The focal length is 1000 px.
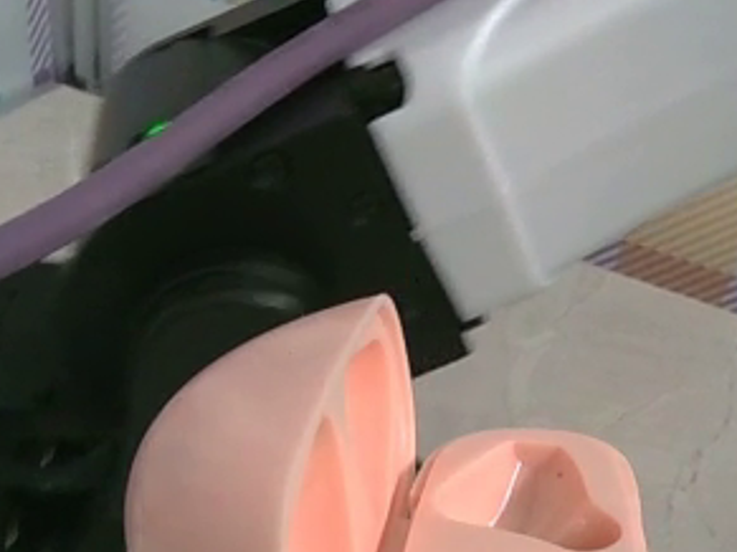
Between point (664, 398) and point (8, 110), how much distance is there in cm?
53.2

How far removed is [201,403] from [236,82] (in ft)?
0.354

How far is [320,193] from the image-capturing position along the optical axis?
16.8 cm

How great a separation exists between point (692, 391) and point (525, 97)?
0.464 meters

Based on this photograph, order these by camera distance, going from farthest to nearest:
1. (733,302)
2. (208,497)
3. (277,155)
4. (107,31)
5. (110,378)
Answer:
(107,31) > (733,302) > (110,378) > (277,155) > (208,497)

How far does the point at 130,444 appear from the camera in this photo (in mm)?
174

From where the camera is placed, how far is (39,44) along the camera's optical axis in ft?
2.743

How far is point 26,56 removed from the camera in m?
0.827

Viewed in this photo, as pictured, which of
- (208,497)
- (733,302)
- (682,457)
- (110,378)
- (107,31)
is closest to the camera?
(208,497)

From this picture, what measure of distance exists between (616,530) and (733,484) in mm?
484

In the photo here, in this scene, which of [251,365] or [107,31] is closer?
[251,365]

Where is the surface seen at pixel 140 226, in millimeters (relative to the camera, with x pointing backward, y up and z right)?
(-168, 8, -36)

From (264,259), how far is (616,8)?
0.237ft

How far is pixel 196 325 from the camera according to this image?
16.3cm

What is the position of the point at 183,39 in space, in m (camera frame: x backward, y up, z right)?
(-0.213, 0.048, -0.037)

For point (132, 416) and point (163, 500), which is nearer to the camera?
point (163, 500)

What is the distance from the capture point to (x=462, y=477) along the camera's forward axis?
0.091 meters

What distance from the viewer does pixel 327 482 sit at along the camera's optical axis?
0.070m

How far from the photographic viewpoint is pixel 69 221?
6.32 inches

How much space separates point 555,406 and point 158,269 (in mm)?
420

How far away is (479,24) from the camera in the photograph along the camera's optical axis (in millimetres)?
167

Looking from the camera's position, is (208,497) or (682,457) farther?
(682,457)

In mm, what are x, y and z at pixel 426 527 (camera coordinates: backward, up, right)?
(-82, -21, 5)
